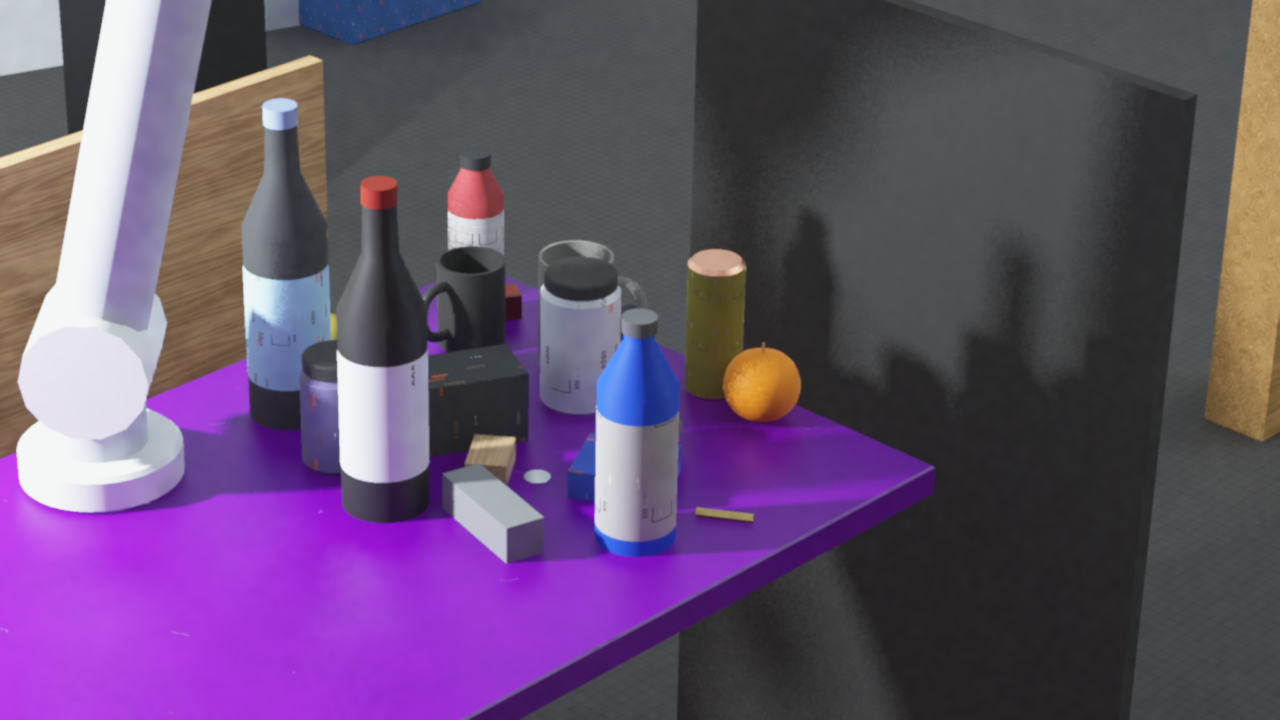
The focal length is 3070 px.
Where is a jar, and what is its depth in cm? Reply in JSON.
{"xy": [577, 332], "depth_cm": 276.1}
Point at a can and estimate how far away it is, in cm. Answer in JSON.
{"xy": [713, 320], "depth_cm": 279.7}
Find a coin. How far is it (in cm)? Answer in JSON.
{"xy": [537, 477], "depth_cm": 270.0}
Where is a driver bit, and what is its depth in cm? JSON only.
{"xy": [724, 515], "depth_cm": 264.1}
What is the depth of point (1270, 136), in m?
4.120
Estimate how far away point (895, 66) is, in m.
3.061
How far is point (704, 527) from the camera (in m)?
2.632
